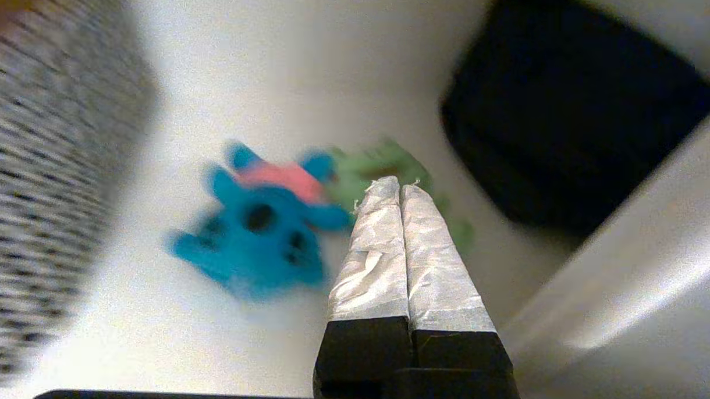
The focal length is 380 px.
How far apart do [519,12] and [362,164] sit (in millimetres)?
338

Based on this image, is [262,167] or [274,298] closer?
[274,298]

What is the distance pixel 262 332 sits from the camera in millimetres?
346

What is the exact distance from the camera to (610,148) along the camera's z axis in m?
0.46

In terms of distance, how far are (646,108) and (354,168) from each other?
367mm

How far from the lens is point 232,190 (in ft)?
1.56

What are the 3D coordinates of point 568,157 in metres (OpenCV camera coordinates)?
(0.279, -0.055, 0.493)

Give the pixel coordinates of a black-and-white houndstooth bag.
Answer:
(45, 185)

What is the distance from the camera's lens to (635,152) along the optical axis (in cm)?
43.7

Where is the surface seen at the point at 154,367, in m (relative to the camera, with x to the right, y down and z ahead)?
(-0.164, 0.137, 0.307)

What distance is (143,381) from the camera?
298mm

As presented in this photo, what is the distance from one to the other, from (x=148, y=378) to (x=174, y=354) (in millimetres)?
25

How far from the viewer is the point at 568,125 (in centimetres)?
50.2

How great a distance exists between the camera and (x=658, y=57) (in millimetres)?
455

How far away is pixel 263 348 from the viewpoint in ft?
1.10

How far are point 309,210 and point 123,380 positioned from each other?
25.4 cm

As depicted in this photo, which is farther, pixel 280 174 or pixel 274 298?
pixel 280 174

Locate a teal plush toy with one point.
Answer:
(261, 231)

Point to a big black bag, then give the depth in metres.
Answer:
(569, 127), 0.501 metres

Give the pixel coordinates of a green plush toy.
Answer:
(377,165)
